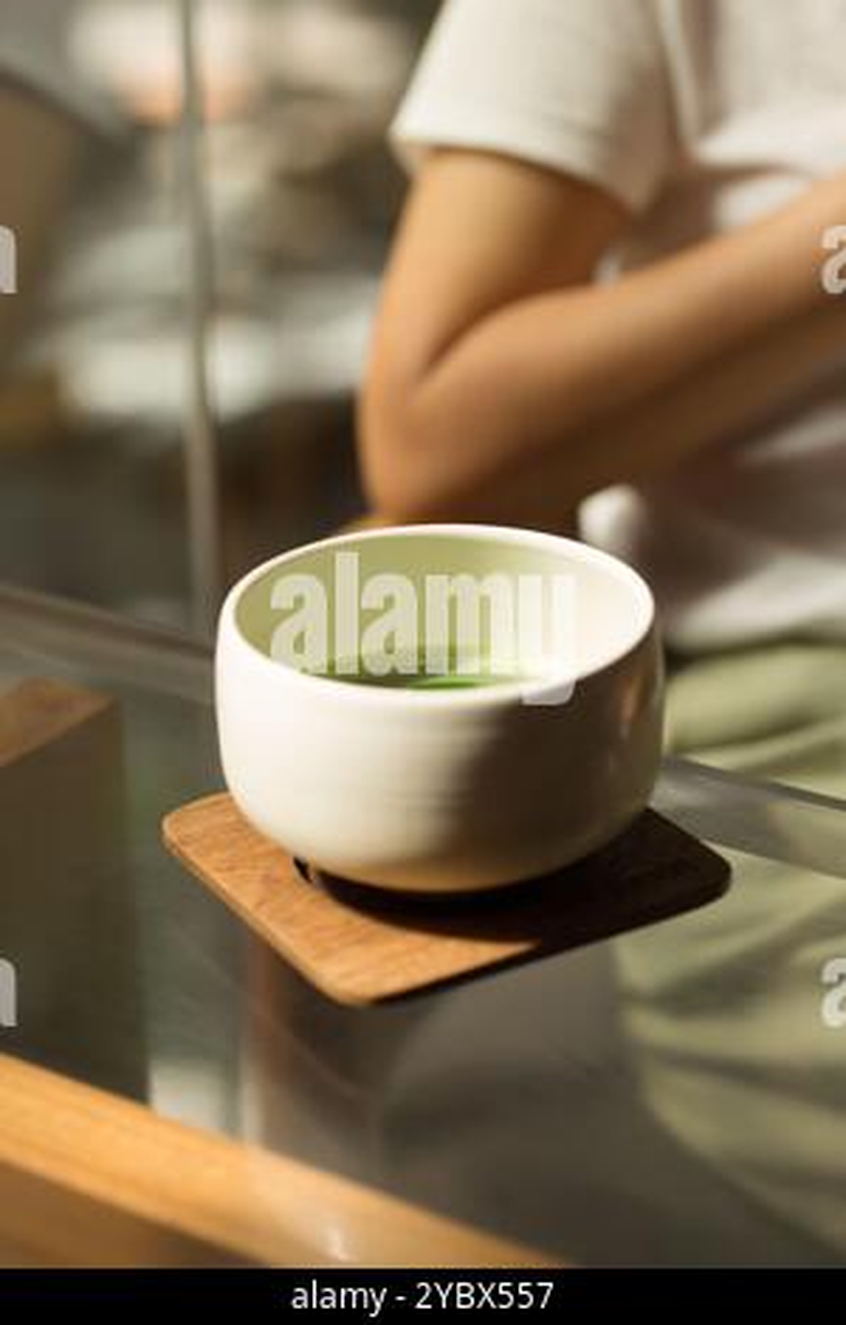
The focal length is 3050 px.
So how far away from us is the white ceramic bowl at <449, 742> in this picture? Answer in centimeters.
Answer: 72.9 centimeters.
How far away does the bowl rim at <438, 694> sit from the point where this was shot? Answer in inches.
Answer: 28.7 inches.
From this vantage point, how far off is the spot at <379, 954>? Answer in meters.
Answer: 0.756 meters.
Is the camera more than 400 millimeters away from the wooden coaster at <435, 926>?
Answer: Yep.
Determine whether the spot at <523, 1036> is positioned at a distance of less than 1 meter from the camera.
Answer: Yep.
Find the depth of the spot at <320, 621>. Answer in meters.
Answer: 0.807 meters.
